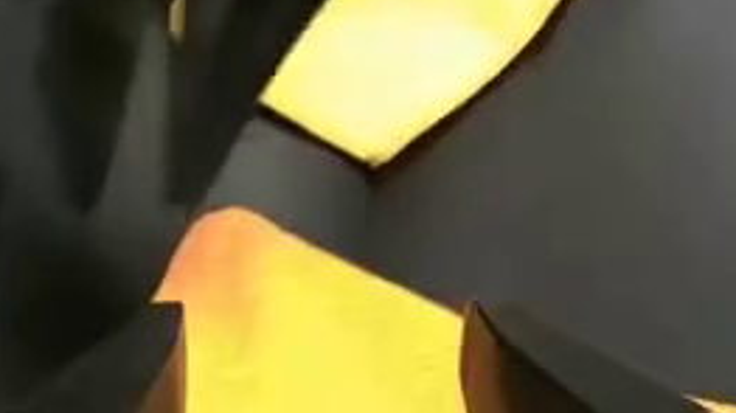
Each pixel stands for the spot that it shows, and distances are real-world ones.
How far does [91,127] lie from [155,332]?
0.503 ft

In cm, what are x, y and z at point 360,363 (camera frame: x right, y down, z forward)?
(-0.3, 4.1, 24.4)

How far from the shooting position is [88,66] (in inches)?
9.24

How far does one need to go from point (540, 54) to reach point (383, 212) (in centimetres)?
12.9

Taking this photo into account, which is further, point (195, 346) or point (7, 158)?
point (7, 158)

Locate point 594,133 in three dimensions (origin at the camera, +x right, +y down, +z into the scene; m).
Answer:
(0.082, -0.027, 0.351)

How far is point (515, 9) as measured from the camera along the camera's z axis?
0.392 metres

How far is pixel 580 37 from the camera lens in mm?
403

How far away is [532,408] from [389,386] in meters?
0.155

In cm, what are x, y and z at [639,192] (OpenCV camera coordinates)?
(9.1, -0.5, 32.8)

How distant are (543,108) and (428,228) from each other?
9.2 centimetres

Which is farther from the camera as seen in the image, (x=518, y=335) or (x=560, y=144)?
(x=560, y=144)

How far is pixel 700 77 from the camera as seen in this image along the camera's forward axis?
15.49 inches

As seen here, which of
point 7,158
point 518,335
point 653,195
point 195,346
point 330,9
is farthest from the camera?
point 330,9

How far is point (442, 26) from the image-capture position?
381 millimetres

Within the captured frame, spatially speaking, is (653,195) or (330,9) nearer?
(653,195)

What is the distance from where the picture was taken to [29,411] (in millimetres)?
72

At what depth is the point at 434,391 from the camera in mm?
242

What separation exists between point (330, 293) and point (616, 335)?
83 mm

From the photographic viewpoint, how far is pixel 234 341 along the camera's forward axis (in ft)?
0.793

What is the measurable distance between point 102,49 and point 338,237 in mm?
93

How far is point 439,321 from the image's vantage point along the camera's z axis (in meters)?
0.260

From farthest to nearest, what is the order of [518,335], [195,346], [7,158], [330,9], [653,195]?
[330,9] > [653,195] > [7,158] > [195,346] > [518,335]
